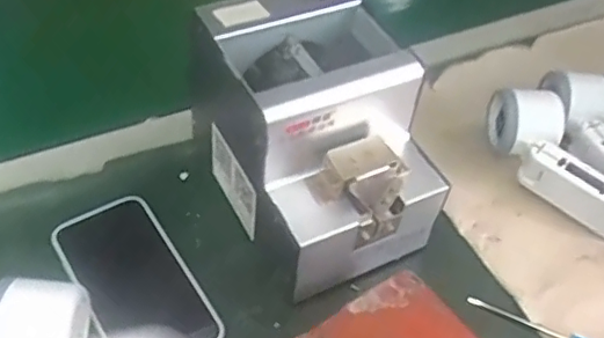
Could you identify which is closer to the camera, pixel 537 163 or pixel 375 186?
pixel 375 186

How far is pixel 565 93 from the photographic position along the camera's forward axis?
0.629 metres

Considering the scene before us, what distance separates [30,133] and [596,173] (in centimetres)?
76.6

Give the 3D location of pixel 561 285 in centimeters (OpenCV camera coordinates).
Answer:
(20.1, 9.0, 51.5)

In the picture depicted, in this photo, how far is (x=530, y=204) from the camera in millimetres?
574

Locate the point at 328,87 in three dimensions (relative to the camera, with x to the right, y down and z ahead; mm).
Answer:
(18, -57, 462)

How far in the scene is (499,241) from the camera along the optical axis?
54.5 cm

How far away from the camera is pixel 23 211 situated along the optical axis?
0.517 m

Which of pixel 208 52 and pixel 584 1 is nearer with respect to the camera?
pixel 208 52

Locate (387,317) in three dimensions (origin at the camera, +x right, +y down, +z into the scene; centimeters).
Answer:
(5.8, 10.0, 44.9)

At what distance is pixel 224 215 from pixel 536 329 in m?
0.252

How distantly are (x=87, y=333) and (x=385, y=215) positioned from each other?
0.715ft

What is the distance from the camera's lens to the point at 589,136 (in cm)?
57.8

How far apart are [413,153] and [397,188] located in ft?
0.157

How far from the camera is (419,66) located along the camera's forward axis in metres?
0.459

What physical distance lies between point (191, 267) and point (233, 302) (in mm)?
41

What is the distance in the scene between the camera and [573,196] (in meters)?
0.550

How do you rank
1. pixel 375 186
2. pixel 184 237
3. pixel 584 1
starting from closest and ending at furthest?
pixel 375 186, pixel 184 237, pixel 584 1

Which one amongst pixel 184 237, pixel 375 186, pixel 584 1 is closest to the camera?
pixel 375 186

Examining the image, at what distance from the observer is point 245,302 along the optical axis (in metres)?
0.491

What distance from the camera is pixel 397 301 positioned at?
0.457 meters

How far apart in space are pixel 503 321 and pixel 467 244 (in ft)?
0.232

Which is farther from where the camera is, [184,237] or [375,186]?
[184,237]
